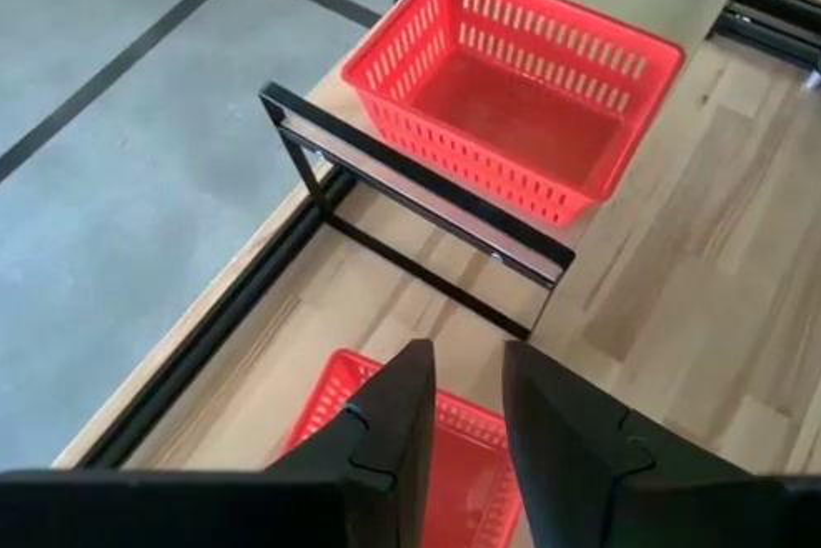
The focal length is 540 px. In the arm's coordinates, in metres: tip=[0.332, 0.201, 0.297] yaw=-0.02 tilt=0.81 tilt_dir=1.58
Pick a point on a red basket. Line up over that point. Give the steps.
Red basket: at (475, 498)
Where the gripper would land: (458, 490)
Gap right in the image ≈ 0.012 m
Gap up in the image ≈ -0.006 m
Image right, in the arm's axes = (cos(yaw), sin(yaw)) = (cos(-0.02), sin(-0.02)) = (1.000, -0.020)
Image up, in the arm's axes = (-sin(yaw), cos(yaw)) = (0.020, 1.000)
Move = gap right · image right + gap up · image up = 0.012 · (1.000, -0.020) + (-0.006) · (0.020, 1.000) = (0.012, -0.006) m
Goal = tip + move = (0.332, 0.201) + (0.012, -0.006) = (0.344, 0.195) m
Distance to move = √(0.012² + (-0.006)²) = 0.013 m
Already lined up (within 0.02 m)? 0.013 < 0.02, so yes
